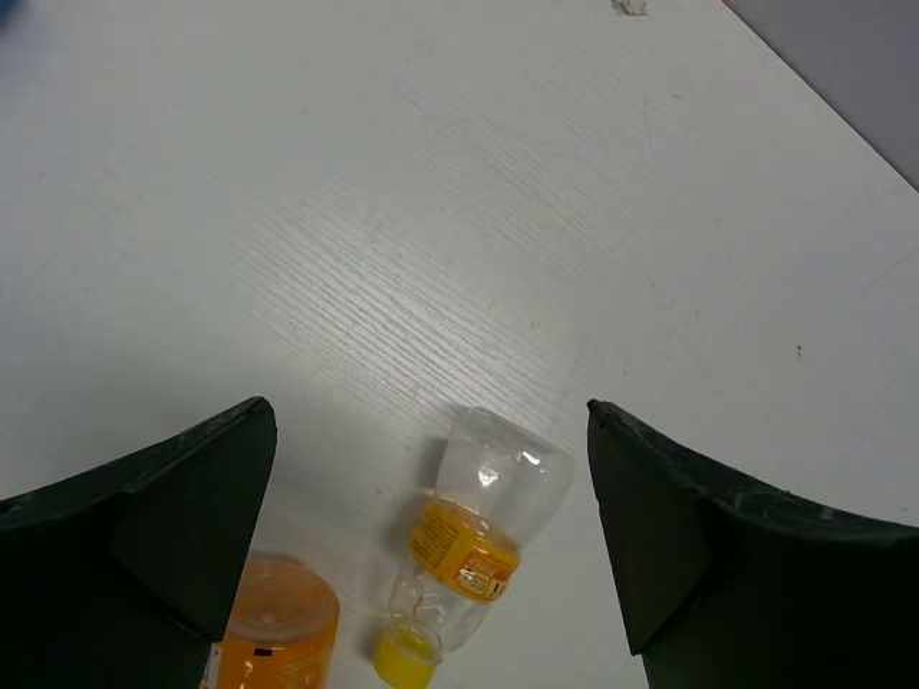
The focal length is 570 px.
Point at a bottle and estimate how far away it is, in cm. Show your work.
Location: (503, 480)
Endpoints: (414, 534), (507, 585)
Apparent size = sqrt((507 - 414)^2 + (585 - 534)^2) = 106 px
True size ≈ 5.3 cm
Depth = focal length * true size / apparent size = 570 * 5.3 / 106 = 28.5 cm
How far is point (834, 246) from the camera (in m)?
0.406
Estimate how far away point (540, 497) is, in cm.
32.0
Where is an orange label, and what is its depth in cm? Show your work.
Location: (467, 560)
Endpoints: (421, 523), (507, 581)
Apparent size = sqrt((507 - 421)^2 + (581 - 523)^2) = 104 px
True size ≈ 5.1 cm
Depth = focal length * true size / apparent size = 570 * 5.1 / 104 = 28.0 cm
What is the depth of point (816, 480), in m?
0.394
